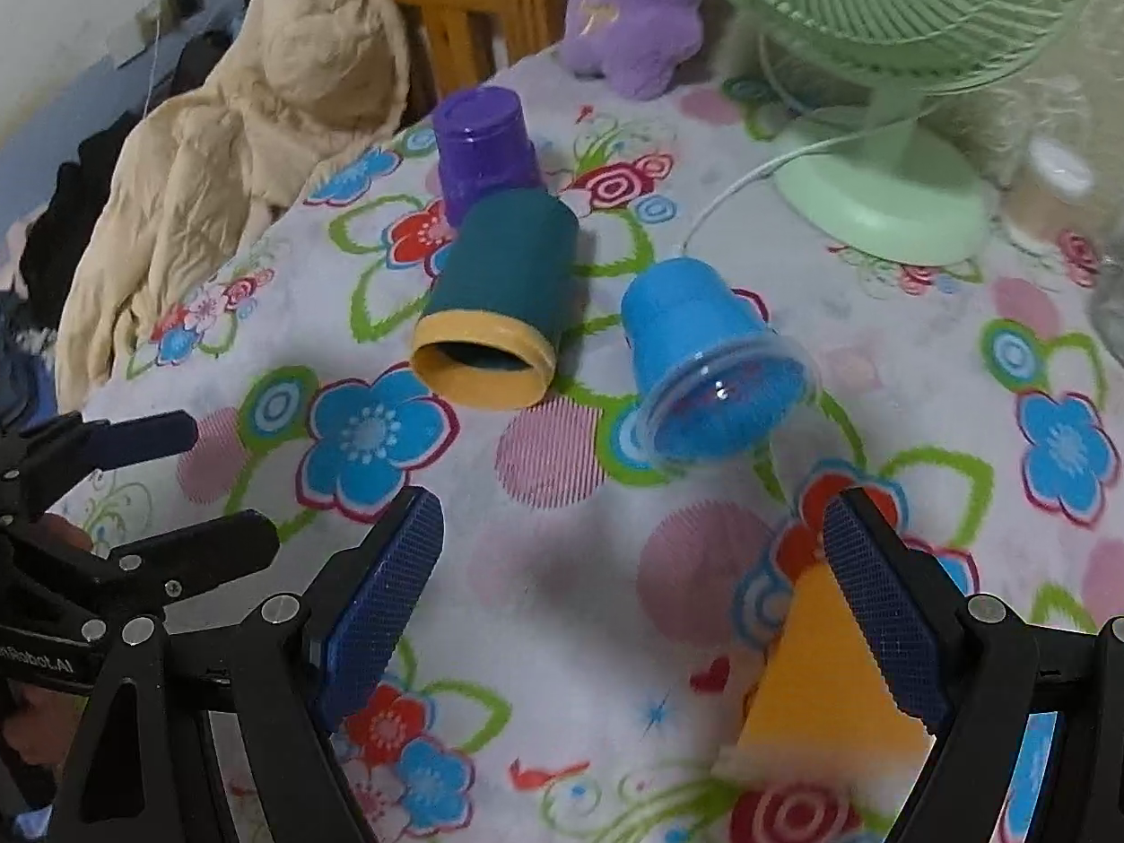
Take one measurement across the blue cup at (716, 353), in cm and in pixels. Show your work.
Physical size ≈ 8.4 cm
Endpoints: (709, 266), (726, 457)
Apparent size = √((726 − 709)² + (457 − 266)²) = 192 px
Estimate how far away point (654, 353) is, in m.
0.212
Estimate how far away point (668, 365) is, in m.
0.201
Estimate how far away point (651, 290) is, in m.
0.237
